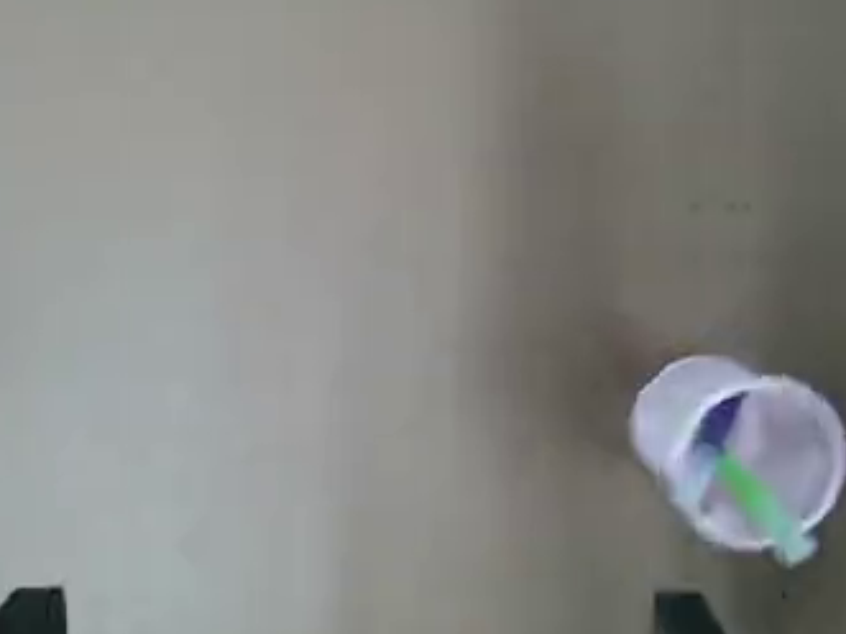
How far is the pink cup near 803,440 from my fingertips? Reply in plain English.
The Euclidean distance from the gripper fingertips to the pink cup near 803,440 is 43.6cm.
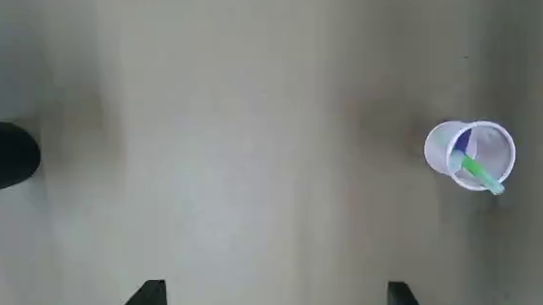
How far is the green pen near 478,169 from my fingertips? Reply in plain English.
The Euclidean distance from the gripper fingertips to the green pen near 478,169 is 40.6cm.
